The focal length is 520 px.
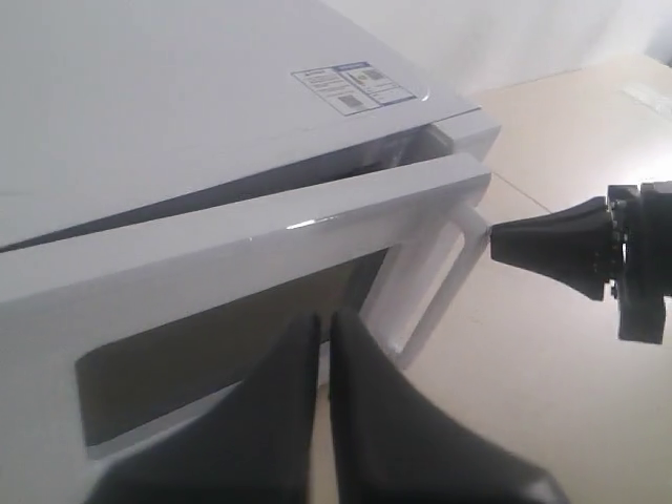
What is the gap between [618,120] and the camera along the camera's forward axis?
125.4cm

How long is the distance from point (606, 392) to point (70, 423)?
55.5 cm

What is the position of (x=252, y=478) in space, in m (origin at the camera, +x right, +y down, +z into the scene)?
(-0.008, 0.025, 0.053)

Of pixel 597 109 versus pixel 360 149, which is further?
pixel 597 109

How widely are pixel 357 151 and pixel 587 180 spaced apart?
78.3cm

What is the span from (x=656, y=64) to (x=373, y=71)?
5.462 feet

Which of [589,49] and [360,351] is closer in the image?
[360,351]

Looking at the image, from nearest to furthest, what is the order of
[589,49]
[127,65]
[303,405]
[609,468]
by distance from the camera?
[303,405] → [127,65] → [609,468] → [589,49]

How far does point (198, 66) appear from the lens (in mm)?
374

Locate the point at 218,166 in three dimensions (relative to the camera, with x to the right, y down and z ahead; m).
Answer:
(-0.066, -0.035, 0.294)

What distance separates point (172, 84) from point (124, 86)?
31mm

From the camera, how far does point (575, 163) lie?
3.372 ft

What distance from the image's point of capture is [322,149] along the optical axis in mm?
332

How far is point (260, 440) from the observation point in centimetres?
6.4

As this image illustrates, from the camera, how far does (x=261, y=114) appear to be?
0.345 meters

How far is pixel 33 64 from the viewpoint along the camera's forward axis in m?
0.327

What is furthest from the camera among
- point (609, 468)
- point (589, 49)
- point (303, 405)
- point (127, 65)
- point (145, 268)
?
point (589, 49)

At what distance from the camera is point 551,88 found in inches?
51.27

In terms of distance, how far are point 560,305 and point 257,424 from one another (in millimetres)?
699

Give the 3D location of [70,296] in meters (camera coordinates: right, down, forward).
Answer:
(-0.115, 0.030, 0.227)

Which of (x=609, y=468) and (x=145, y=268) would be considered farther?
(x=609, y=468)

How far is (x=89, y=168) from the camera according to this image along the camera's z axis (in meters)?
0.270

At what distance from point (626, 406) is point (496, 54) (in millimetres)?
746
